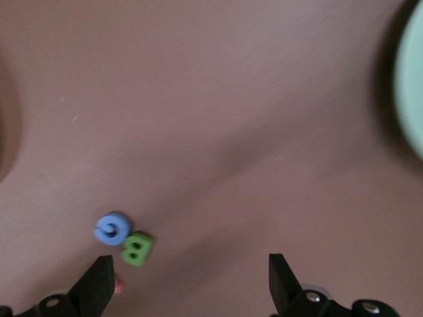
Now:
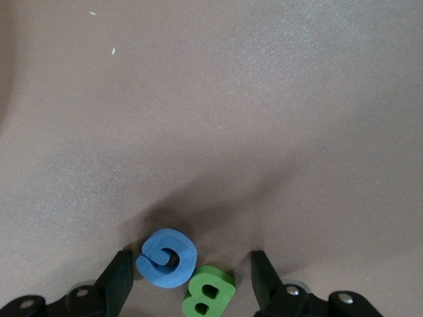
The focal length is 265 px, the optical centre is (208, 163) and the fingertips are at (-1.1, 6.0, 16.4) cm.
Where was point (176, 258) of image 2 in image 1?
[117, 228]
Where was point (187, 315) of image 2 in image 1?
[124, 260]
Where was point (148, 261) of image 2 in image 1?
[101, 231]
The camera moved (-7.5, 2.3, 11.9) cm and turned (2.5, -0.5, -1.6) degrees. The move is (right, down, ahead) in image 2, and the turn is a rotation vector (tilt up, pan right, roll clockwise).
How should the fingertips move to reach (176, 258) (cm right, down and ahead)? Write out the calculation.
Same point in image 1: (117, 228)
Lens distortion: small
Corrected for the turn = (117, 228) rotated by (-2.5, 0.5, 1.6) degrees = (117, 238)
Disparity in x = 117 - 176 = -59 px
Pixels from centre = 117 - 208 = -91 px
Depth = (focal length * move right - pixels from centre * move ahead) / disparity = (265 * (-7.5) - (-91) * 11.9) / (-59) = (-1987.5 - (-1082.9)) / (-59) = -904.6 / (-59) = 15.3 cm
Right of the camera = (x - centre x) * depth / focal length = (176 - 208) * 15.3 / 265 = -1.8 cm
Down from the camera = (y - centre y) * depth / focal length = (258 - 163) * 15.3 / 265 = 5.5 cm
From the fingertips = (right, down, depth) - fingertips = (-1.8, 5.5, 15.3) - (-1.1, 6.0, 16.4) = (-0.7, -0.5, -1.1) cm
Would closing now pinch that exact spot? yes
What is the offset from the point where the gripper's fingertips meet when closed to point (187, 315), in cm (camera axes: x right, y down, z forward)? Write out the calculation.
Same point in image 1: (124, 260)
Lens distortion: small
Corrected for the turn = (124, 260) rotated by (-2.5, 0.5, 1.6) degrees = (122, 271)
Disparity in x = 122 - 187 = -65 px
Pixels from centre = 122 - 208 = -86 px
Depth = (focal length * move right - pixels from centre * move ahead) / disparity = (265 * (-7.5) - (-86) * 11.9) / (-65) = (-1987.5 - (-1023.4)) / (-65) = -964.1 / (-65) = 14.8 cm
Right of the camera: about -1.2 cm
Down from the camera: about 8.6 cm
From the fingertips = (right, down, depth) - fingertips = (-1.2, 8.6, 14.8) - (-1.1, 6.0, 16.4) = (-0.1, 2.6, -1.6) cm
Would closing now pinch that exact spot? no
